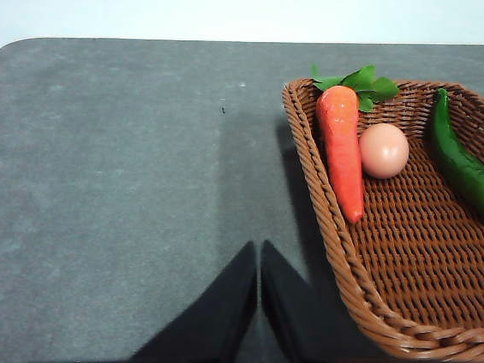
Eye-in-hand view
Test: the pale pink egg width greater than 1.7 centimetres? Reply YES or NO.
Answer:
YES.
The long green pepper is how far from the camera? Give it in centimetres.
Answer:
31.2 centimetres.
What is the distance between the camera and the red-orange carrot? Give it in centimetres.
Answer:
32.5 centimetres.
